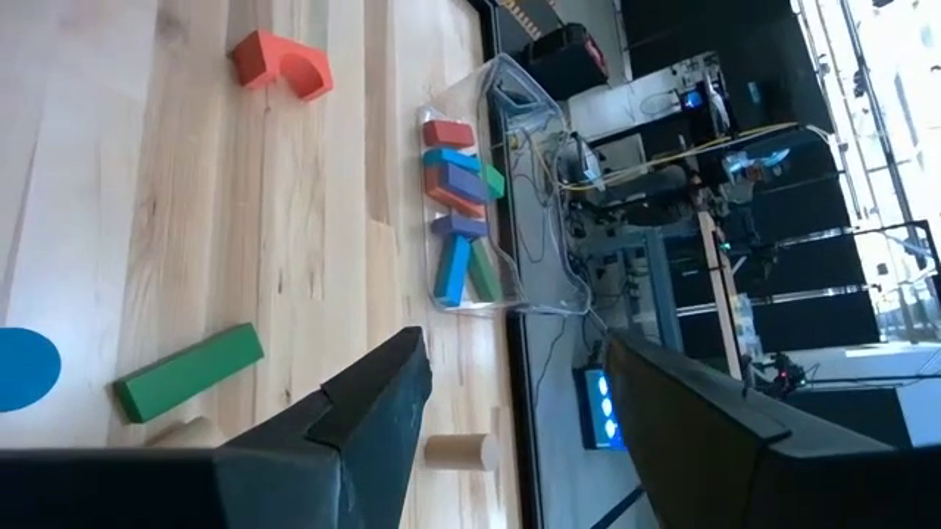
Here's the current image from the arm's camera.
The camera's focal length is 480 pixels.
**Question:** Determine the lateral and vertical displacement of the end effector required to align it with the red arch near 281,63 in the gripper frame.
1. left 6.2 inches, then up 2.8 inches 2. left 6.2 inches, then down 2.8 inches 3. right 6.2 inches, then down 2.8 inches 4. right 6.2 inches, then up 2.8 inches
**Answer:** 1.

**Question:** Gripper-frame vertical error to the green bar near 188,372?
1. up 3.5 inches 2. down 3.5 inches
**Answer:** 2.

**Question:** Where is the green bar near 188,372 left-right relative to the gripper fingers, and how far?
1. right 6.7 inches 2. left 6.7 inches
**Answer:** 2.

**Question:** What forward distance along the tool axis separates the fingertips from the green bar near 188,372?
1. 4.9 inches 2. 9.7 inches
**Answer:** 1.

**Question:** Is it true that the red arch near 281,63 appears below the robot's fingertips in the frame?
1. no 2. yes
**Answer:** 1.

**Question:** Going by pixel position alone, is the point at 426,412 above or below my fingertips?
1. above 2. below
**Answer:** 2.

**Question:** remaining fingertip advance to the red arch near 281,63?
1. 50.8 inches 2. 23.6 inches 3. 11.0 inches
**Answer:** 3.

